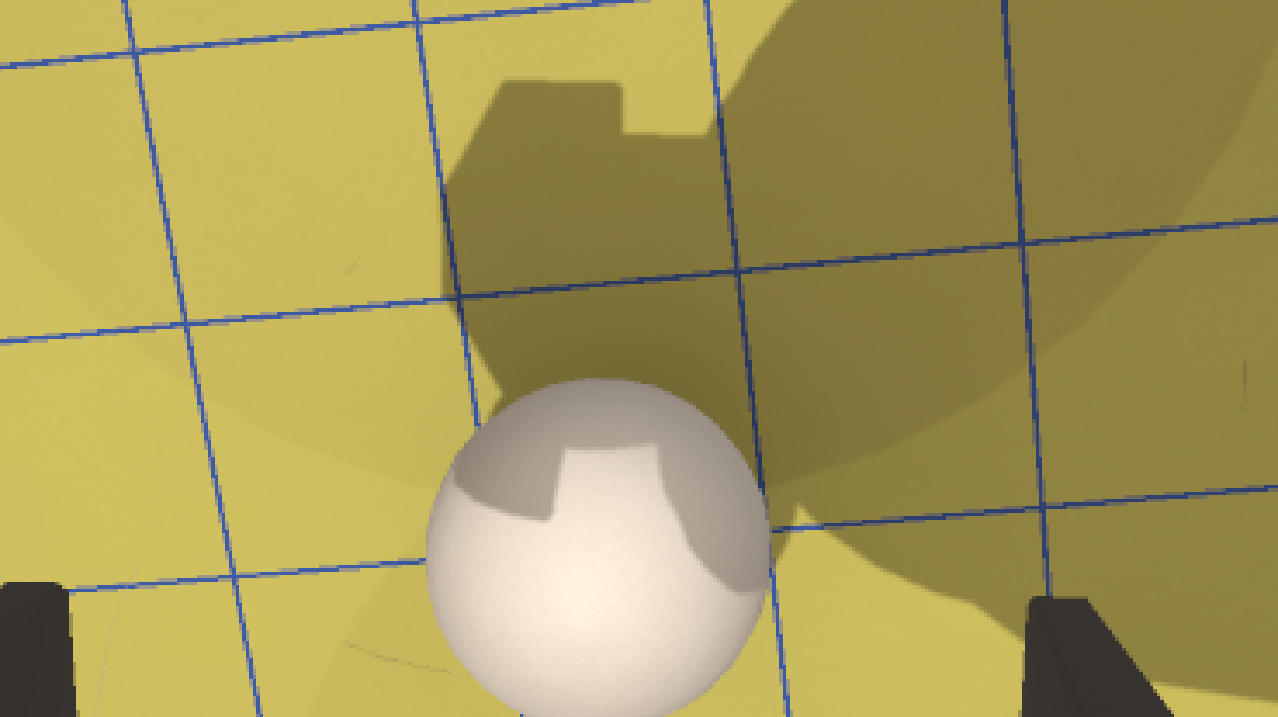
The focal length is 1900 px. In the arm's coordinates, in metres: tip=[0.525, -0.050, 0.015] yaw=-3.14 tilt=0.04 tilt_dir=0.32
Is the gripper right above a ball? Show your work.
Ball: pixel (597, 555)
Where the gripper would land: (649, 237)
Gap right in the image ≈ -0.002 m
Gap up in the image ≈ -0.023 m
Image right, in the arm's axes = (cos(yaw), sin(yaw)) = (cos(-3.14), sin(-3.14)) = (-1.000, -0.002)
Image up, in the arm's axes = (-sin(yaw), cos(yaw)) = (0.002, -1.000)
Move = gap right × image right + gap up × image up = -0.002 × (-1.000, -0.002) + (-0.023) × (0.002, -1.000) = (0.002, 0.023) m
New position = tip + move = (0.525, -0.050) + (0.002, 0.023) = (0.527, -0.027) m
Distance to move = √(0.002² + 0.023²) = 0.023 m
Lined up (within 0.02 m)? 0.023 ≥ 0.02, so no
